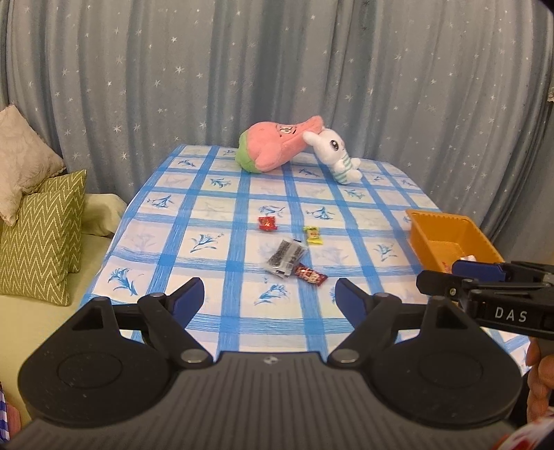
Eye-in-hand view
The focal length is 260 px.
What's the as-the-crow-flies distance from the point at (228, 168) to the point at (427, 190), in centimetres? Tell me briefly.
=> roughly 95.2 centimeters
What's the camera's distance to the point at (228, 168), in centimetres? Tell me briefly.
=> Estimated at 70.2 centimeters.
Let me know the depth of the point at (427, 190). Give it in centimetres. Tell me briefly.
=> About 107.9 centimeters.
